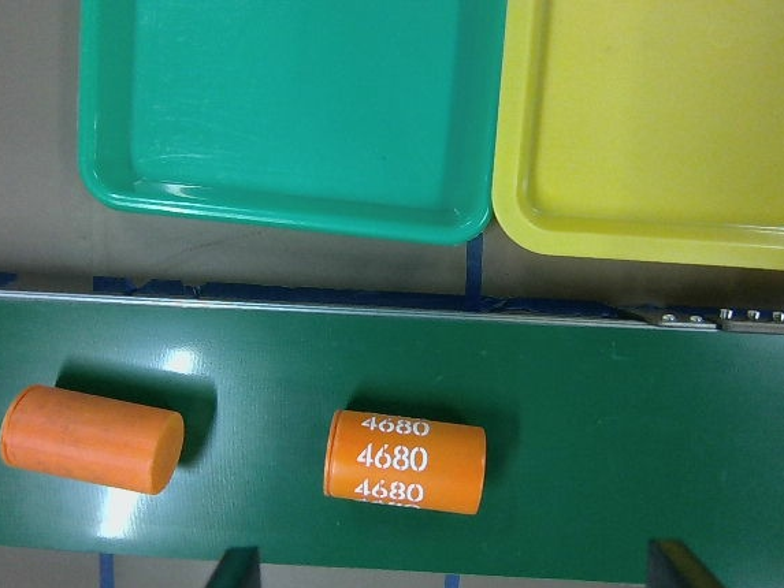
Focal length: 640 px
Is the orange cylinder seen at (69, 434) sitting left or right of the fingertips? Left.
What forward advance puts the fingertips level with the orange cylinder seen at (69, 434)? 0.162 m.
